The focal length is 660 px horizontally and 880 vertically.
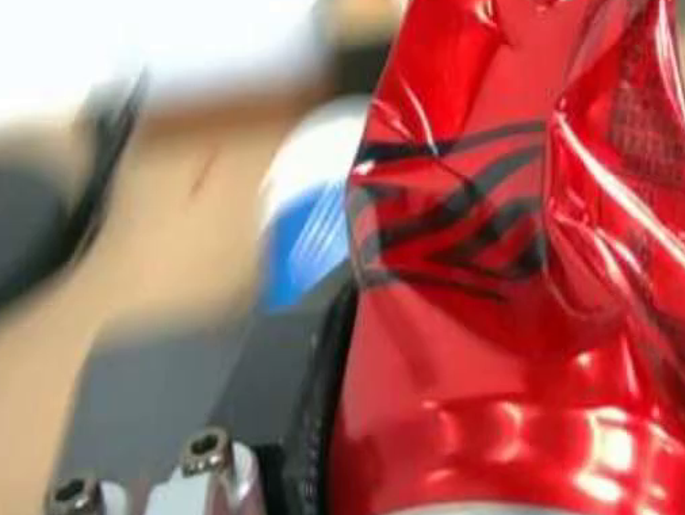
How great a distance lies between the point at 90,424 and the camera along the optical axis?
301 mm

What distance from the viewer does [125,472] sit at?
0.934 feet

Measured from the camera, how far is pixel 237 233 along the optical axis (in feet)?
1.197

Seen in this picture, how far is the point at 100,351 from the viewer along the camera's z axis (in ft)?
1.070

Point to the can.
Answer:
[534, 190]

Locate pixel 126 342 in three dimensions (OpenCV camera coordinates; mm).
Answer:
(-97, 29, 328)

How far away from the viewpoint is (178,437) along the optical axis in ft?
0.967

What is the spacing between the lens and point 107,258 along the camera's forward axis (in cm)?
36.8

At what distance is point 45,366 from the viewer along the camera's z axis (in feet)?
1.066

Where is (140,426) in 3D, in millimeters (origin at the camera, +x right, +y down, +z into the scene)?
(-83, 53, 297)

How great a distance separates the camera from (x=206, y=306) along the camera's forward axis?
33.5 centimetres
